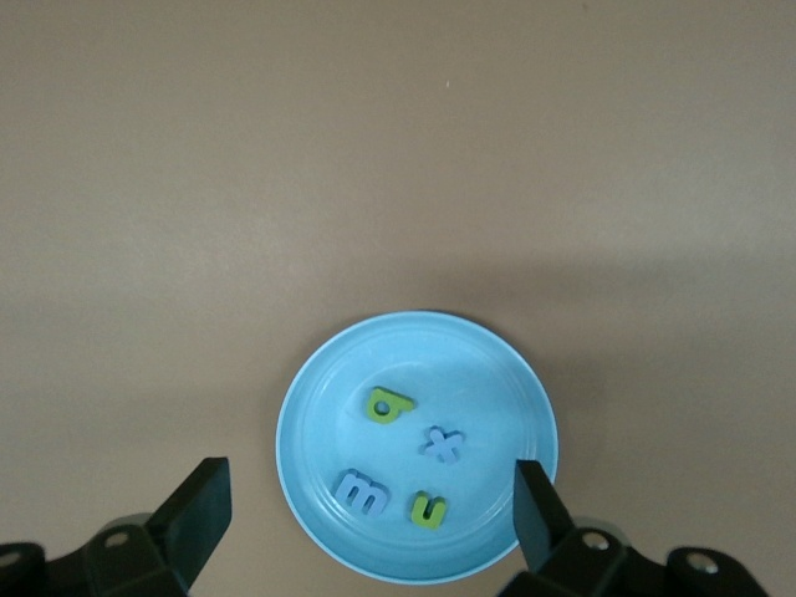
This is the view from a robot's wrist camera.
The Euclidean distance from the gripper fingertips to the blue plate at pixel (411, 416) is 20 centimeters.
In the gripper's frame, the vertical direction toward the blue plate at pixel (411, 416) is down.
